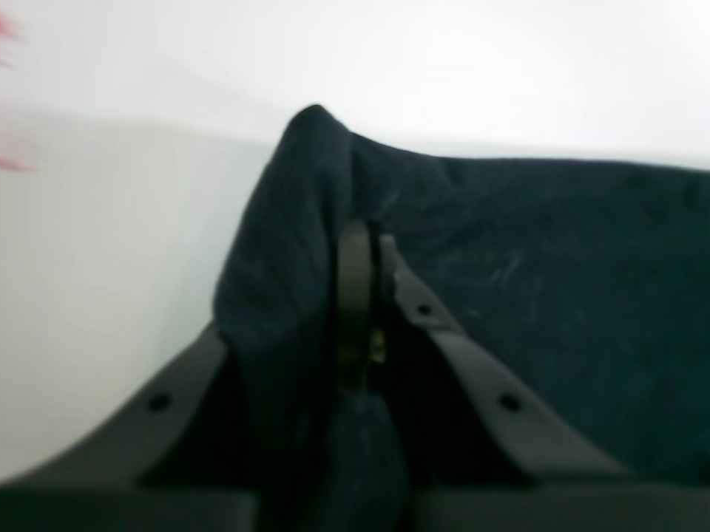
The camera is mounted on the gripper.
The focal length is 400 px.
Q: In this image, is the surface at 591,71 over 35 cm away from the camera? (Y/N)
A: N
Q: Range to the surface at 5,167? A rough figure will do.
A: 13 cm
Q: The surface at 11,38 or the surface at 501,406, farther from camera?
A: the surface at 11,38
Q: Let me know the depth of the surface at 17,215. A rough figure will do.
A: 13 cm
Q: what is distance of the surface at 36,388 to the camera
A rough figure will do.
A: 14 cm
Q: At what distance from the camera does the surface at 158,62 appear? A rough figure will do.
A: 14 cm
